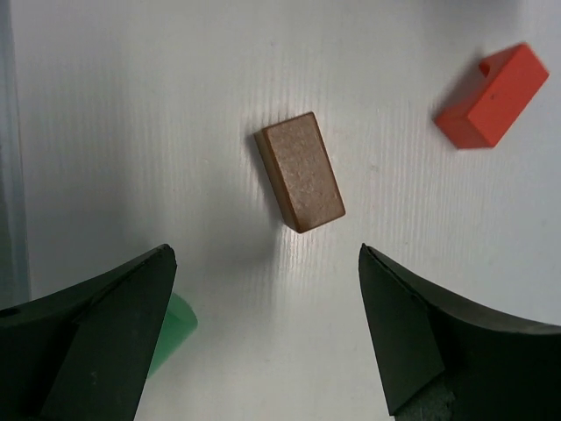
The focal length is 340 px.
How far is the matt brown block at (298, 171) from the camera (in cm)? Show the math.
Actual size ≈ 5.9 cm
Opposite edges: (282, 121), (317, 226)
Size in the image = sqrt((317 - 282)^2 + (226 - 121)^2) = 111 px
Distance = focal length * actual size / size in the image = 340 * 5.9 / 111 = 18.1 cm
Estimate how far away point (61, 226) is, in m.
0.186
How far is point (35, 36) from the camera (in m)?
0.172
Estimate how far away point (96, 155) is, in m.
0.185
